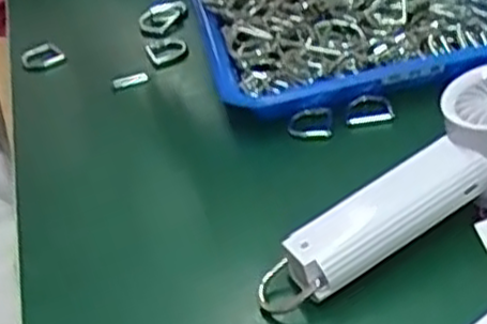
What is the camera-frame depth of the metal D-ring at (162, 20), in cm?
68.6
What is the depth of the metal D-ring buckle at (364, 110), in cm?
54.3
